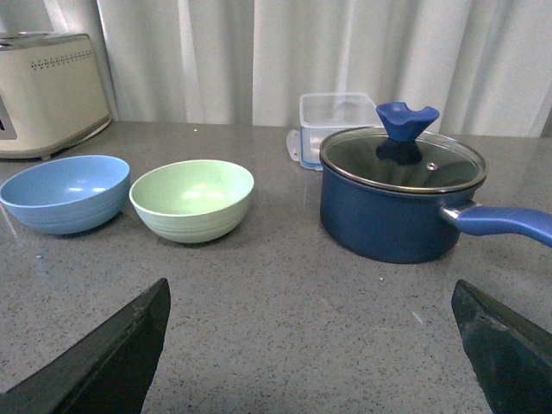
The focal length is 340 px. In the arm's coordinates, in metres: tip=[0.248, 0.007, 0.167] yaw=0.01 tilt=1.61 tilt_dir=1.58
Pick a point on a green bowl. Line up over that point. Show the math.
Green bowl: at (191, 202)
Spot straight below the gripper: below the picture
Offset right in the picture ≈ -0.120 m
Offset up in the picture ≈ 0.310 m
Picture right, in the arm's axes = (cos(yaw), sin(yaw)) = (cos(0.01), sin(0.01)) = (1.000, 0.010)
Picture up, in the arm's axes = (-sin(yaw), cos(yaw)) = (-0.010, 1.000)
Move = offset right * picture right + offset up * picture up = -0.120 * (1.000, 0.010) + 0.310 * (-0.010, 1.000) = (-0.123, 0.309) m
Target = tip + move = (0.248, 0.007) + (-0.123, 0.309) = (0.125, 0.316) m
Length of the move = sqrt((-0.123)^2 + 0.309^2) = 0.333 m
Lined up before moving (within 0.02 m)? 0.333 >= 0.02, so no
